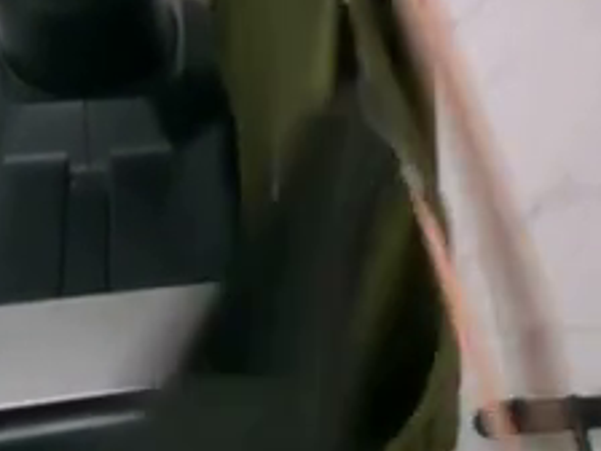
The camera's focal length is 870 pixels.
How much further from the camera does the point at [564, 189] appear to be than the point at [12, 315] (feet)?
3.3

Could you check which is nearer to the camera, the point at [578, 382] or the point at [14, 132]?
point at [14, 132]

i need the depth for the point at [535, 154]
(Unit: feet)
4.8

The point at [20, 336] — depth (feet)?
1.4

